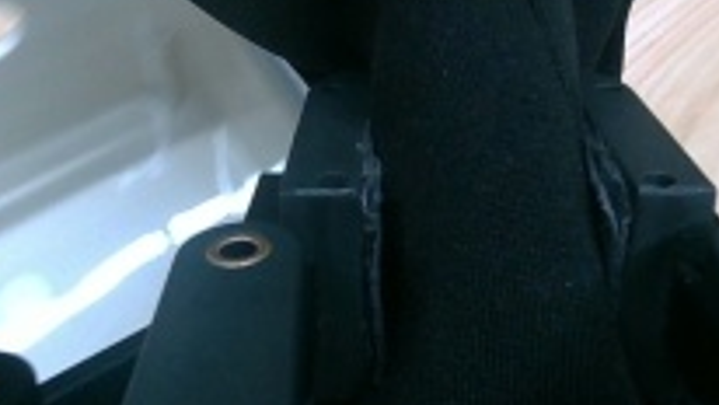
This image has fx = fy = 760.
cloth pixel:
(x=476, y=249)
